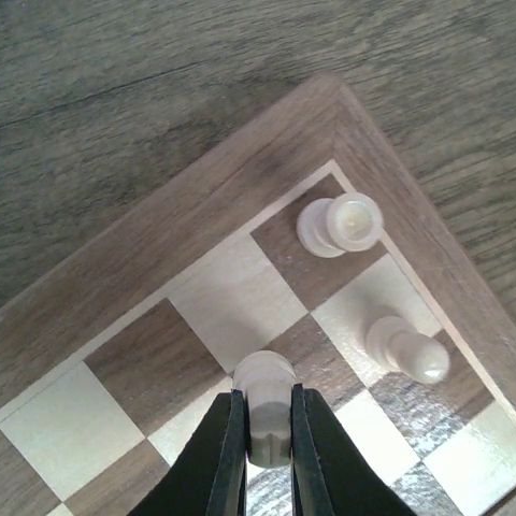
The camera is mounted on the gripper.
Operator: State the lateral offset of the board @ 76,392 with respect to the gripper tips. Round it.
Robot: 2 inches to the left
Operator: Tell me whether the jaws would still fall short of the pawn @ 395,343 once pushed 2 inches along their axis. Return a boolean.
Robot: false
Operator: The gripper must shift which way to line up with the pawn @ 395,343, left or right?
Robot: right
